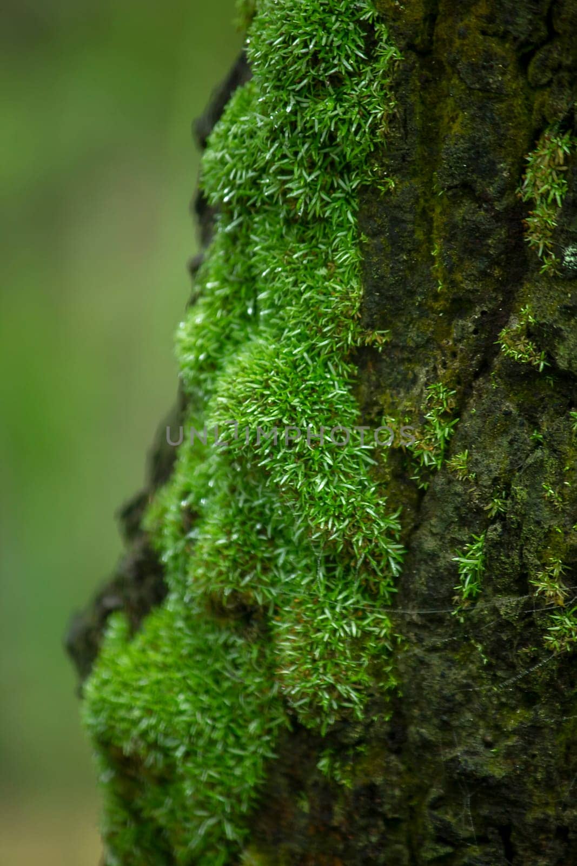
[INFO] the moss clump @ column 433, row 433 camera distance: 16.0 centimetres
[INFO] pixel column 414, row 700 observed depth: 16.4 centimetres
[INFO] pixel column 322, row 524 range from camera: 16.4 centimetres
